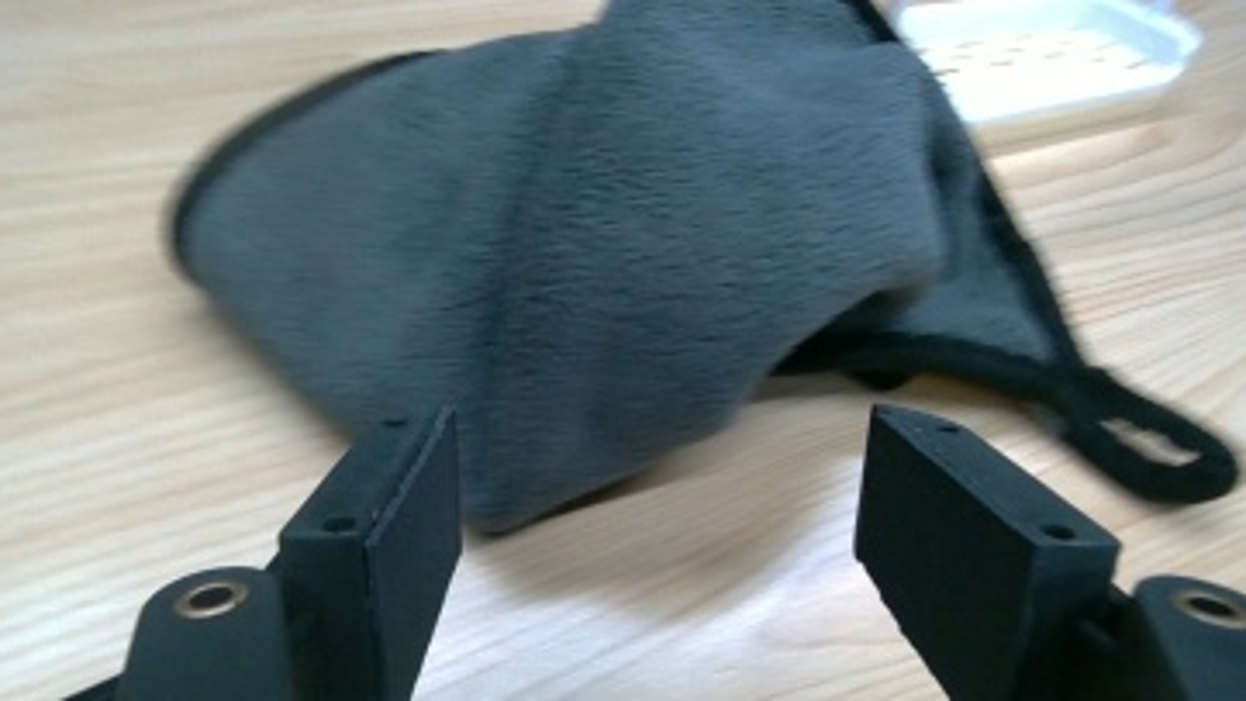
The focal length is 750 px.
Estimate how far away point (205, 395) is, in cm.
18.1
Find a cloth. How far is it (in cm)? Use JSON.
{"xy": [619, 243], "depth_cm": 13.7}
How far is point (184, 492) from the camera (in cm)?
16.2
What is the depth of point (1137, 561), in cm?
16.8
